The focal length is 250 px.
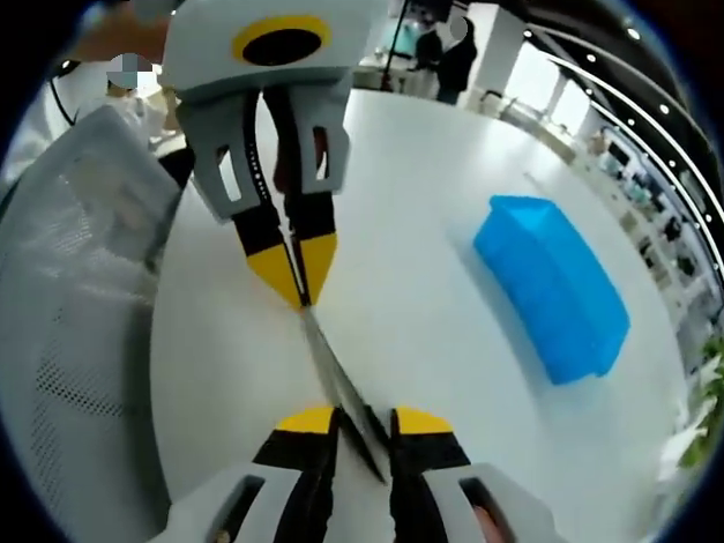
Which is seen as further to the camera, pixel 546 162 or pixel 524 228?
pixel 546 162

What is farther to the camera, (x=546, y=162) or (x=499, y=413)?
(x=546, y=162)

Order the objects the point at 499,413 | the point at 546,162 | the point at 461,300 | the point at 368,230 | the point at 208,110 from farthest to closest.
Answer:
1. the point at 546,162
2. the point at 368,230
3. the point at 461,300
4. the point at 499,413
5. the point at 208,110

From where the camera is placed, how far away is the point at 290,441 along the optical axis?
2.65 inches

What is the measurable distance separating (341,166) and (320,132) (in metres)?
0.023

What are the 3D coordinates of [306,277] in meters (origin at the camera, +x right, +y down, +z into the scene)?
(-0.033, 0.004, 0.142)

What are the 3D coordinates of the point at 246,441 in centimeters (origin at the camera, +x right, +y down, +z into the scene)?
(-6.4, 9.2, 9.8)

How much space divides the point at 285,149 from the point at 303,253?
57mm

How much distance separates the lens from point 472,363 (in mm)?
145

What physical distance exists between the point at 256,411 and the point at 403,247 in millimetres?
160

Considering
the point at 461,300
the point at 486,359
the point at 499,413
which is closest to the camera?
the point at 499,413

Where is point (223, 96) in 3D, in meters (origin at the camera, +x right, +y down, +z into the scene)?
(-0.057, -0.073, 0.069)

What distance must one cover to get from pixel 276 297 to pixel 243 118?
11.1 cm

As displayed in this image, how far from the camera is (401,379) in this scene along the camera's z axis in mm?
134

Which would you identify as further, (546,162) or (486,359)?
(546,162)

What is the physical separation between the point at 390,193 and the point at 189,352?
0.227 m

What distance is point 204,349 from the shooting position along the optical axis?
12.4cm

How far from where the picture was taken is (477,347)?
0.153 metres

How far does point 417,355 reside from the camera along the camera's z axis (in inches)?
5.69

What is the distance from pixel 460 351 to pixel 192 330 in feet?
0.592

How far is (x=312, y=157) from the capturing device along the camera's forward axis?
0.363 feet

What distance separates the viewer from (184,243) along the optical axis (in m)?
0.170

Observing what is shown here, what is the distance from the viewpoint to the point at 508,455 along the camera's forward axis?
4.15 inches
